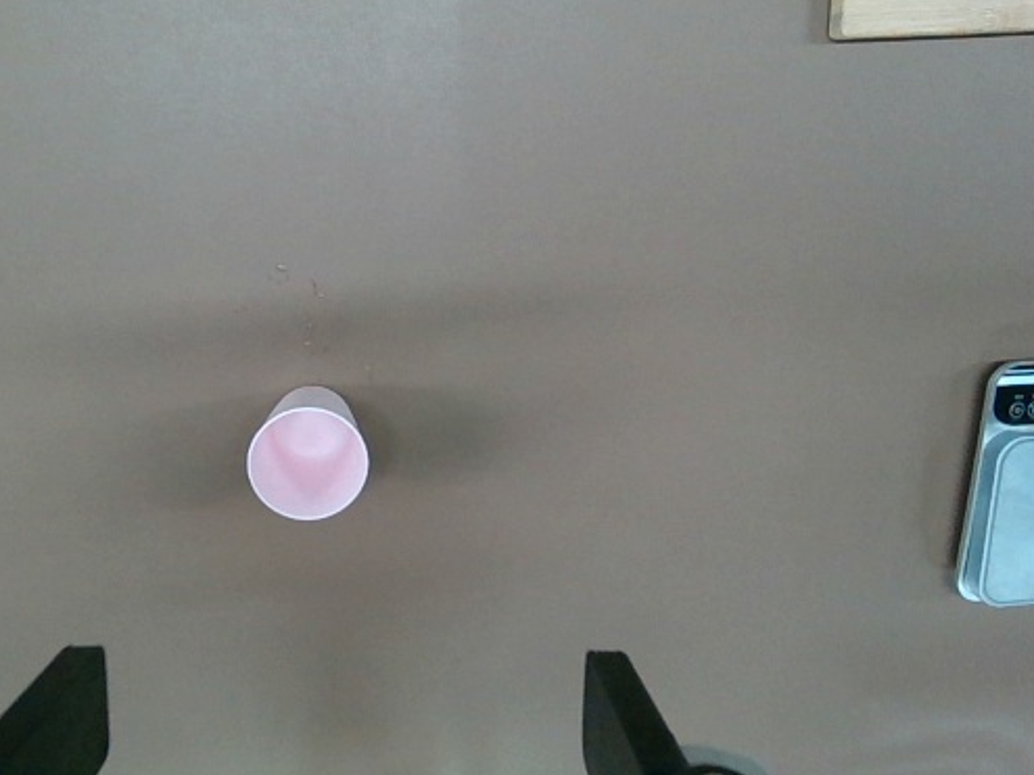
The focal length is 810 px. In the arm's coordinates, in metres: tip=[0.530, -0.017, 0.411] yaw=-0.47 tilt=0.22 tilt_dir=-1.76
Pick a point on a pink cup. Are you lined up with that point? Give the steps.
Pink cup: pixel (308, 462)
Going straight down, the gripper lands at: (348, 276)
Gap right in the image ≈ -0.031 m
Gap up in the image ≈ -0.116 m
Image right, in the arm's axes = (cos(yaw), sin(yaw)) = (cos(-0.47), sin(-0.47)) = (0.892, -0.453)
Image up, in the arm's axes = (-sin(yaw), cos(yaw)) = (0.453, 0.892)
Move = gap right · image right + gap up · image up = -0.031 · (0.892, -0.453) + (-0.116) · (0.453, 0.892) = (-0.080, -0.089) m
New position = tip + move = (0.530, -0.017) + (-0.080, -0.089) = (0.450, -0.106) m
Distance to move = √((-0.080)² + (-0.089)²) = 0.120 m
Lined up (within 0.02 m)? 0.120 ≥ 0.02, so no
